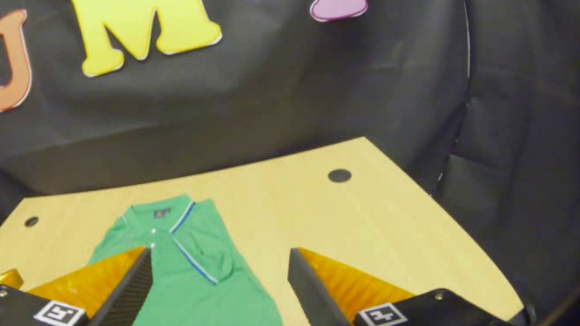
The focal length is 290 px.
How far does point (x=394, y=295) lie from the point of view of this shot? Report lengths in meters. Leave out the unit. 0.099
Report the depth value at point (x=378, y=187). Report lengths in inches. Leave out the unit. 22.8
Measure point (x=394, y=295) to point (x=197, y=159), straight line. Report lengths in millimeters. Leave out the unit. 661
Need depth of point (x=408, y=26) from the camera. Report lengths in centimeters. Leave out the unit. 63.1
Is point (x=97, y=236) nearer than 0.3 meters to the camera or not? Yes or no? no
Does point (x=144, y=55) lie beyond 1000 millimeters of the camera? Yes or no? no
